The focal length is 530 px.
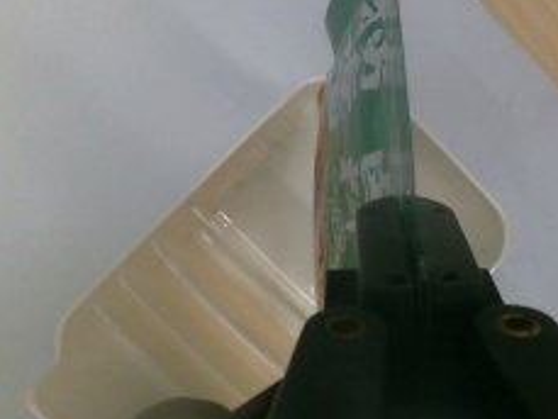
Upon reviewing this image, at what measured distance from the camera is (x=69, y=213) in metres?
0.361

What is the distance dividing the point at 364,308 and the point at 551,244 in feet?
1.034

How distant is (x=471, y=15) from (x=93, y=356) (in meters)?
0.321

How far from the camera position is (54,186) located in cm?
36.1

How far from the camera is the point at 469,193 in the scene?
269 mm

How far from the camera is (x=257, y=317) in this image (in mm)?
354

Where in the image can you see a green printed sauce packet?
(364,74)

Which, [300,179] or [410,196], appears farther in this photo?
[300,179]

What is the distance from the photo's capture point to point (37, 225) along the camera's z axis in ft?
1.191

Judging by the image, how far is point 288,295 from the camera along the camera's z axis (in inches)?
13.84

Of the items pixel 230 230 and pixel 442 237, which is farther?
pixel 230 230

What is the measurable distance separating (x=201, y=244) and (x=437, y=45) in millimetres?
204

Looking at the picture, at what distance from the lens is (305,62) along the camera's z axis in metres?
0.346

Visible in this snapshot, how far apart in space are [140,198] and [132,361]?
0.338 ft

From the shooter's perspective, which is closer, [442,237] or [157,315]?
[442,237]

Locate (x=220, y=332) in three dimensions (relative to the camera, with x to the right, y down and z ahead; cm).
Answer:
(-3.7, 8.0, 35.5)

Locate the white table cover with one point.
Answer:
(23, 64)

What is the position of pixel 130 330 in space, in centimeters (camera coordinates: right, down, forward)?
(-8.9, 7.4, 33.9)

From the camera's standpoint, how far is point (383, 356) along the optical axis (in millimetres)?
66

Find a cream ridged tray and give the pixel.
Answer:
(142, 308)
